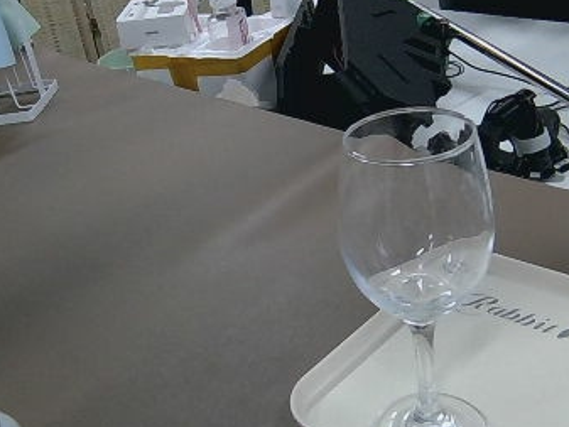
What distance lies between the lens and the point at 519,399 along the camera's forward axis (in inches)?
18.89

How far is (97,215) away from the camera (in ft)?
2.56

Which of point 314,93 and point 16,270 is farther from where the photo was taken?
point 314,93

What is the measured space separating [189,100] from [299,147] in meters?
0.25

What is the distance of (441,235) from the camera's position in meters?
0.36

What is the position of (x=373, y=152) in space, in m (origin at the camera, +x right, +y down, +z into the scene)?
(0.044, -0.030, 0.389)

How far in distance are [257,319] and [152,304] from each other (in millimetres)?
95

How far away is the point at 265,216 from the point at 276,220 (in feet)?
0.04

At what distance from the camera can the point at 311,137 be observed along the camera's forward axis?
34.03 inches

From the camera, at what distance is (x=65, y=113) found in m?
1.06

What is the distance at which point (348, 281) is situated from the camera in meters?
0.62

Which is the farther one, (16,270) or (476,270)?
(16,270)

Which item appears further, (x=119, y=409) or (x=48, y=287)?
(x=48, y=287)

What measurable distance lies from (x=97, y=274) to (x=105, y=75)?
1.902ft

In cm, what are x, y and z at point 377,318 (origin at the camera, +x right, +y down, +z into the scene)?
(6.7, 7.5, 56.1)

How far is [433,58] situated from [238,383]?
2.052ft

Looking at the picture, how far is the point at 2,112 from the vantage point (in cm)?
108.2

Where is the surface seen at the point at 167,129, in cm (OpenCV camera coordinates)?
(-14.3, -10.4, 95.7)

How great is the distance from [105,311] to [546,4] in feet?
4.07

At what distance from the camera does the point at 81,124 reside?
101.5 cm

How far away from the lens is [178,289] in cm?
64.3

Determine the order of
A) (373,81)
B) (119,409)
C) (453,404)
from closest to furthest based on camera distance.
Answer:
(453,404), (119,409), (373,81)

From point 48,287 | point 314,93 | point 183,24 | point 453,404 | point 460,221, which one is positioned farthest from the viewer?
point 183,24
